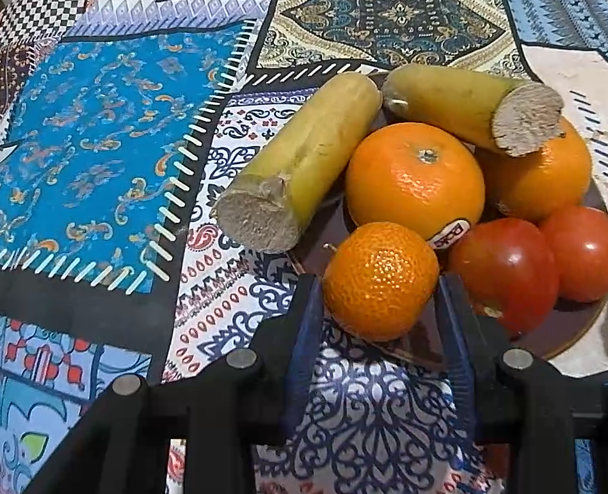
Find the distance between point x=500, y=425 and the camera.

Close to 2.5 in.

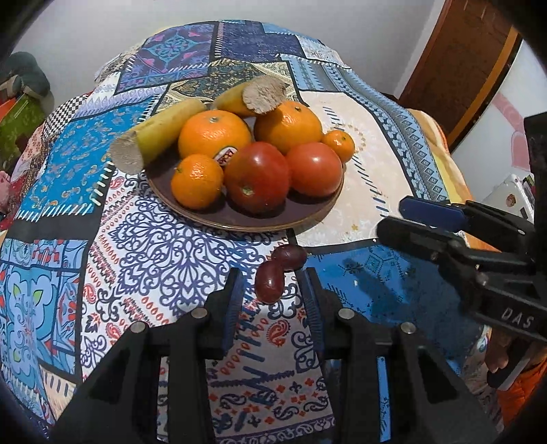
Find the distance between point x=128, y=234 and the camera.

Close to 5.3 in.

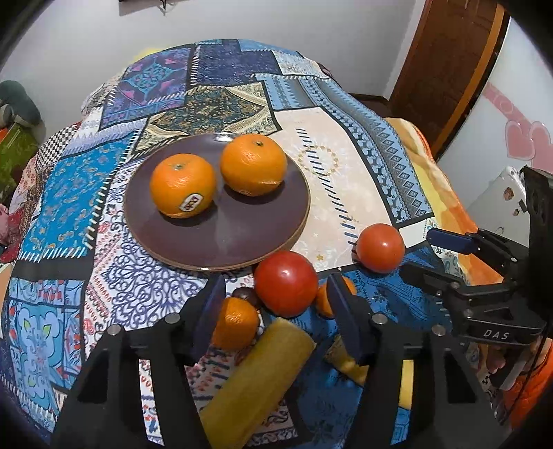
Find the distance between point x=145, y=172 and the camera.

Close to 7.9 in.

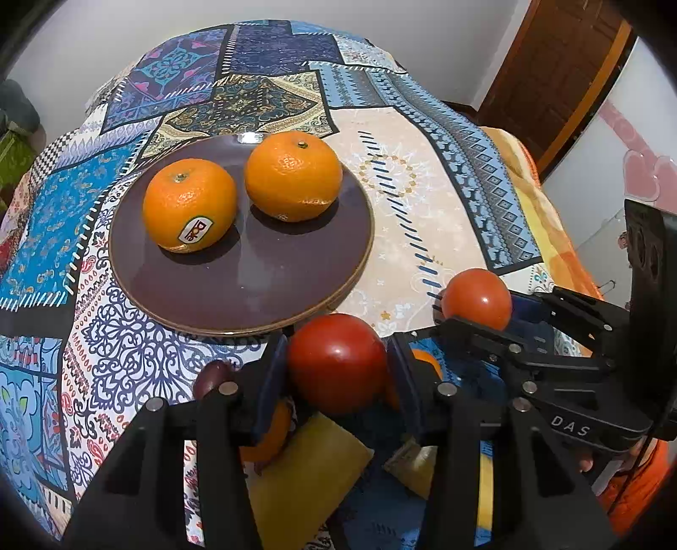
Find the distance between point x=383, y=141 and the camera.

Close to 9.6 in.

